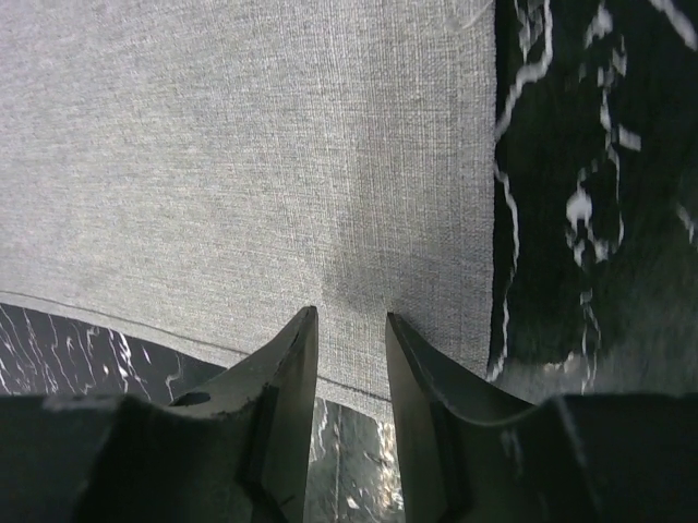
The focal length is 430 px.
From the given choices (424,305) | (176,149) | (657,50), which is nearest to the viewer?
(657,50)

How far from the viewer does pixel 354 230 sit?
0.473ft

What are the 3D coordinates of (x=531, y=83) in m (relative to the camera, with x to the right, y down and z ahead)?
(0.044, -0.045, 0.104)

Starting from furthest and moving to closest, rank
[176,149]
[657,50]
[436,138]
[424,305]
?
[176,149] > [424,305] > [436,138] > [657,50]

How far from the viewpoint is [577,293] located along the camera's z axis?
118 millimetres

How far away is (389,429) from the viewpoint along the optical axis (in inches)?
6.88

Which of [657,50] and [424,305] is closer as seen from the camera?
[657,50]

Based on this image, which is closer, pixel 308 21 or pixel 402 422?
pixel 402 422

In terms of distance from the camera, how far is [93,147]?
0.195 metres

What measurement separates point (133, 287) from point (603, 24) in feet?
0.732

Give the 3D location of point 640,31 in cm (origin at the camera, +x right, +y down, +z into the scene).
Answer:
(6.2, -5.1, 9.1)

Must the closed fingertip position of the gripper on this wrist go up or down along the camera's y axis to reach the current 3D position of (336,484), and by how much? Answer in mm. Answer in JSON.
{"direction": "down", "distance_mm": 87}

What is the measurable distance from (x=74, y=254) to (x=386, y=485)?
0.206 m

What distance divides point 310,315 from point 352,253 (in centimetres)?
2.6

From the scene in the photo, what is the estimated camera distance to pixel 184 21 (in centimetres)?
14.5

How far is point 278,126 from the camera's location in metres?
0.143

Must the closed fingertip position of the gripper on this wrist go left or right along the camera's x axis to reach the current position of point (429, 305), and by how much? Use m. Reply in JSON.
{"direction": "right", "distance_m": 0.027}

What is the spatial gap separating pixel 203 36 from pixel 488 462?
6.03 inches

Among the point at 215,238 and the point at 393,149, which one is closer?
the point at 393,149

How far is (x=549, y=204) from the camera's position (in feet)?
0.371

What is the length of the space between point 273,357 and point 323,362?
0.256 feet

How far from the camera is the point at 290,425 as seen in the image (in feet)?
0.300

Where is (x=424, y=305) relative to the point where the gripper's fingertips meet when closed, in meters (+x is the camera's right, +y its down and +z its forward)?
(0.026, -0.006, -0.006)

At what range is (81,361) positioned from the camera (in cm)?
29.9

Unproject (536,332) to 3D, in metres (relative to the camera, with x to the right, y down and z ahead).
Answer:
(0.055, 0.020, 0.129)

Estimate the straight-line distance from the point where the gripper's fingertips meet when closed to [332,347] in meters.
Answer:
0.026
